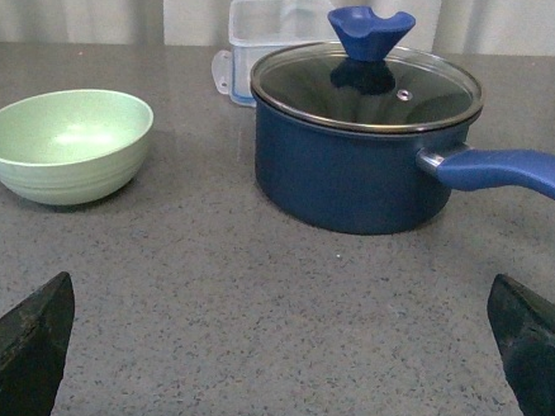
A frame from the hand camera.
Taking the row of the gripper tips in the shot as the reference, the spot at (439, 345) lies below it.
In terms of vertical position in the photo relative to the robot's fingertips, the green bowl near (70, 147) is further up.
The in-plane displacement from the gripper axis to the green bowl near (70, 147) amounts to 14.8 cm to the left and 13.1 cm down.
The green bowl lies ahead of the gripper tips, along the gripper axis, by 31.6 cm.
